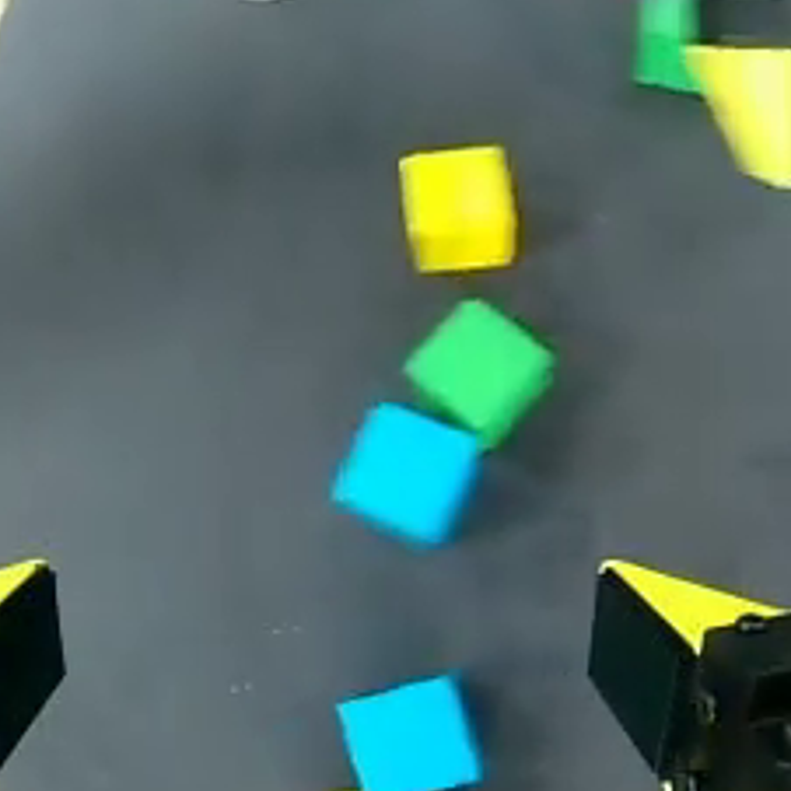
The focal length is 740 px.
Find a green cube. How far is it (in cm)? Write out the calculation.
Pixel: (481, 372)
Endpoints: (436, 332), (527, 408)
Apparent span = √((527 − 436)² + (408 − 332)²) = 119 px
Physical span ≈ 3.5 cm
Depth = focal length × physical span / apparent span = 740 × 3.5 / 119 = 21.8 cm
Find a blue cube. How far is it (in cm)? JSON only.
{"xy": [411, 740], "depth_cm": 16.6}
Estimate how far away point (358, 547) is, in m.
0.22
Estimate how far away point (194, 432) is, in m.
0.25
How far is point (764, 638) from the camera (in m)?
0.07
